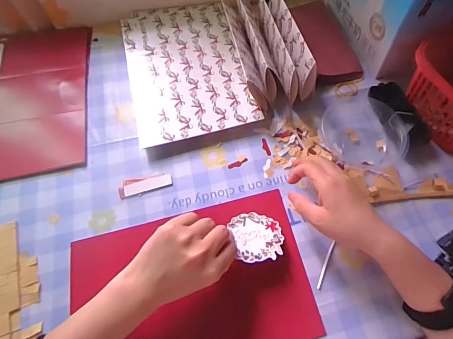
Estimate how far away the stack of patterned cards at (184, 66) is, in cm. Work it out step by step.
Edge pixels: (172, 7), (202, 135)
Physical span ≈ 21.1 cm
Span in pixels = √((202 − 172)² + (135 − 7)²) = 131 px
Focal length ≈ 330 px
Depth = focal length × physical span ÷ span in pixels = 330 × 21.1 ÷ 131 = 53.2 cm
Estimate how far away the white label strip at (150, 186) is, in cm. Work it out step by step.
Edge pixels: (123, 191), (171, 178)
Physical span ≈ 6.7 cm
Span in pixels = √((171 − 123)² + (191 − 178)²) = 50 px
Depth = focal length × physical span ÷ span in pixels = 330 × 6.7 ÷ 50 = 44.2 cm
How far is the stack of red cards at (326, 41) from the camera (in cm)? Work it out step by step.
Edge pixels: (310, 1), (343, 81)
Physical span ≈ 15.4 cm
Span in pixels = √((343 − 310)² + (81 − 1)²) = 87 px
Depth = focal length × physical span ÷ span in pixels = 330 × 15.4 ÷ 87 = 58.4 cm
